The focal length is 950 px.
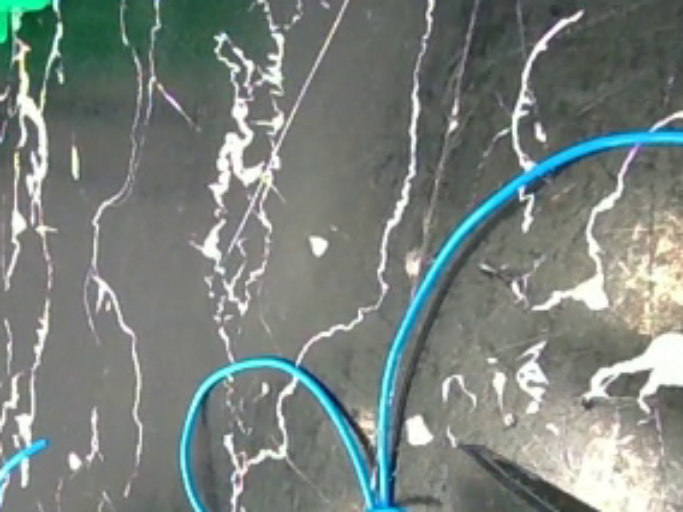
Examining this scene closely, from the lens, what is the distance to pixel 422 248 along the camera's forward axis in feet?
0.67

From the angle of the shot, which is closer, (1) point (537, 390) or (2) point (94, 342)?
(1) point (537, 390)

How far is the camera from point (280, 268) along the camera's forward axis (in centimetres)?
23.0

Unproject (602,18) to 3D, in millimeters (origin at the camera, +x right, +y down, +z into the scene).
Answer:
(45, -41, 179)

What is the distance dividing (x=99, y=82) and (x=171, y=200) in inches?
1.88

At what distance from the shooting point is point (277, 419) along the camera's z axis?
232 millimetres

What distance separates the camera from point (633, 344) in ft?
0.57

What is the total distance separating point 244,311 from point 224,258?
1.5 cm

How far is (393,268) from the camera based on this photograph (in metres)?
0.21

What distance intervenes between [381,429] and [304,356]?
0.097ft

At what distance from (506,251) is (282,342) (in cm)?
6.4

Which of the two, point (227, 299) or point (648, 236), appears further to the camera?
point (227, 299)

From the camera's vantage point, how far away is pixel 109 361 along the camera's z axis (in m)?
0.28

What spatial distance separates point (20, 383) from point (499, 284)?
0.617 feet

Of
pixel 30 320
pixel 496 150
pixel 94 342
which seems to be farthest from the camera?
pixel 30 320

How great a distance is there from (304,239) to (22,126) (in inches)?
5.15

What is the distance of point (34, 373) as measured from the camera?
30.5cm

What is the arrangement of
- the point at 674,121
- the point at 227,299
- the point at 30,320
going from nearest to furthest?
the point at 674,121 < the point at 227,299 < the point at 30,320

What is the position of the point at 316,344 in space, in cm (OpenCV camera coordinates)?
(-0.6, 2.1, 22.3)

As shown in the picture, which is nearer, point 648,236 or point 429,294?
point 648,236

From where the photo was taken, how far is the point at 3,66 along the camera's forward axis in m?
0.31

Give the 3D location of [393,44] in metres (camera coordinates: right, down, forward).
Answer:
(0.010, -0.044, 0.208)

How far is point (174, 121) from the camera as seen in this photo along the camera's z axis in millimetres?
255
